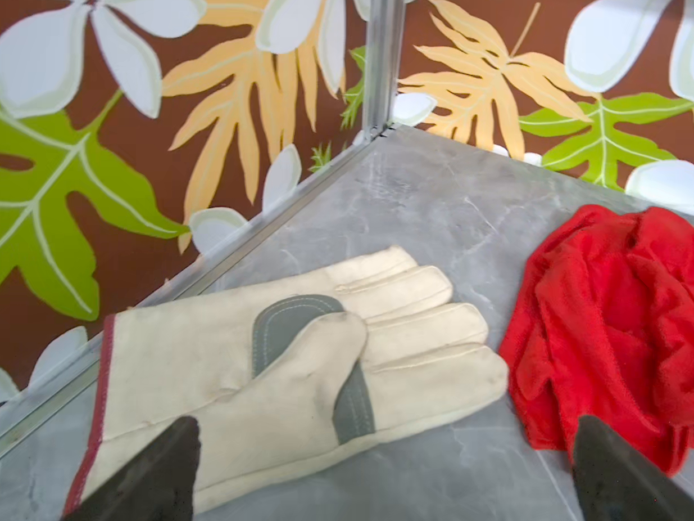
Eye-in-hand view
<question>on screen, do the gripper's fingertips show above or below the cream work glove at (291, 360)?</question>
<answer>below</answer>
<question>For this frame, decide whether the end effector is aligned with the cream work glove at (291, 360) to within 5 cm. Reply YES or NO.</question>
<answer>NO</answer>
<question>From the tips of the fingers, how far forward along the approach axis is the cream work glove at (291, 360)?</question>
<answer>11.4 cm</answer>
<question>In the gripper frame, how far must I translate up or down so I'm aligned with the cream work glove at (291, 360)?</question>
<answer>down 8.7 cm</answer>
